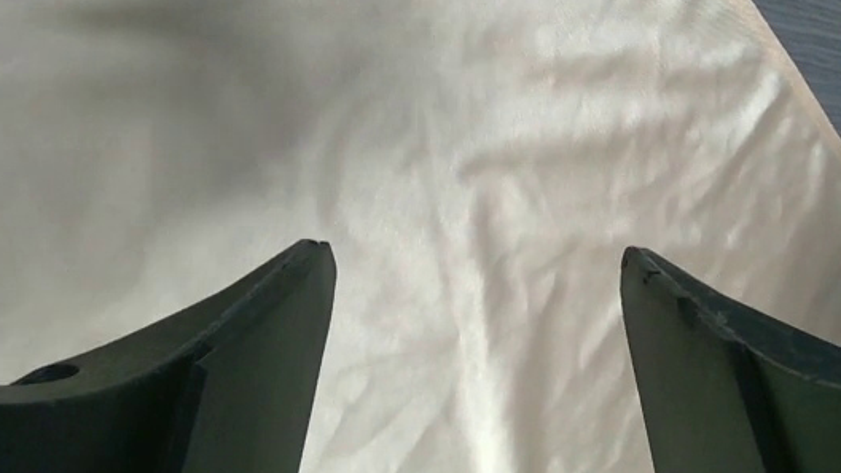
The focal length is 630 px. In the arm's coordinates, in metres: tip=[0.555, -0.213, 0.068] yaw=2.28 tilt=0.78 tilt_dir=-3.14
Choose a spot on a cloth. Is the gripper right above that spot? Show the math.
Cloth: pixel (435, 35)
Spot straight below the gripper: (394, 201)
Offset right in the picture ~ 0.014 m
Offset up in the picture ~ 0.047 m
Picture right, in the arm's axes = (cos(yaw), sin(yaw)) = (cos(2.28), sin(2.28)) = (-0.651, 0.759)
Picture up, in the arm's axes = (-sin(yaw), cos(yaw)) = (-0.759, -0.651)
Move = offset right * picture right + offset up * picture up = 0.014 * (-0.651, 0.759) + 0.047 * (-0.759, -0.651) = (-0.045, -0.020) m
New position = tip + move = (0.555, -0.213) + (-0.045, -0.020) = (0.510, -0.233) m
Distance to move = sqrt((-0.045)**2 + (-0.020)**2) = 0.049 m
Lined up (within 0.02 m)? 0.049 >= 0.02, so no
